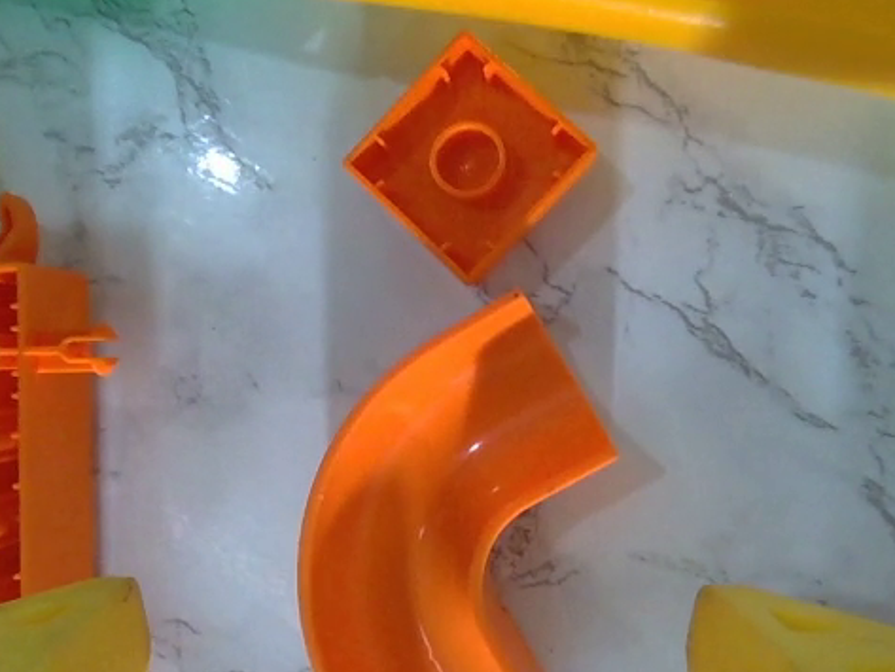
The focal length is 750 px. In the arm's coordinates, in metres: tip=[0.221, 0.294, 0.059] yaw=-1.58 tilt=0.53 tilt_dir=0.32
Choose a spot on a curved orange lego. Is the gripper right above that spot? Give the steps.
Curved orange lego: pixel (424, 536)
Going straight down, the gripper lands at: (454, 563)
Gap right in the picture ≈ -0.006 m
Gap up in the picture ≈ 0.002 m
Picture right, in the arm's axes = (cos(yaw), sin(yaw)) = (cos(-1.58), sin(-1.58)) = (-0.009, -1.000)
Picture up, in the arm's axes = (-sin(yaw), cos(yaw)) = (1.000, -0.009)
Move = gap right × picture right + gap up × picture up = -0.006 × (-0.009, -1.000) + 0.002 × (1.000, -0.009) = (0.002, 0.006) m
Target = tip + move = (0.221, 0.294) + (0.002, 0.006) = (0.223, 0.300) m
Distance to move = √(0.002² + 0.006²) = 0.006 m
Lined up (within 0.02 m)? 0.006 < 0.02, so yes
